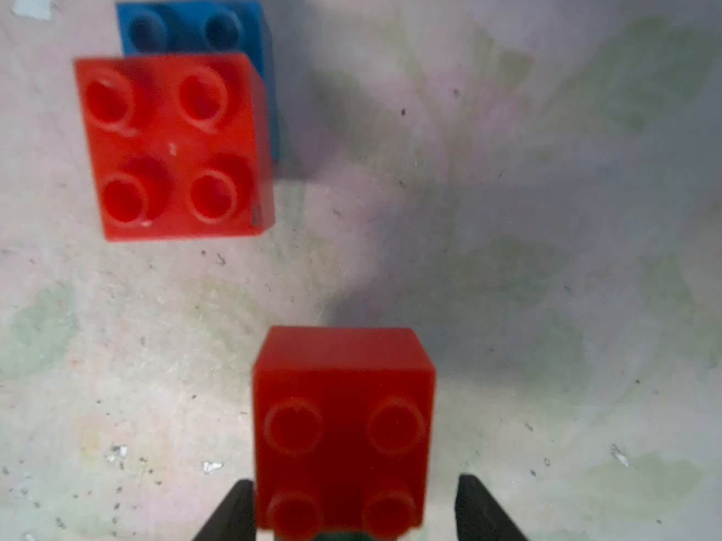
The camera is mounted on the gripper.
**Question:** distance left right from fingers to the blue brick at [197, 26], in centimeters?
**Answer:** 3.3 centimeters left.

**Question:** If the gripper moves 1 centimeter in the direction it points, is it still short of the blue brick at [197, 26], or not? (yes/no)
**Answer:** Yes.

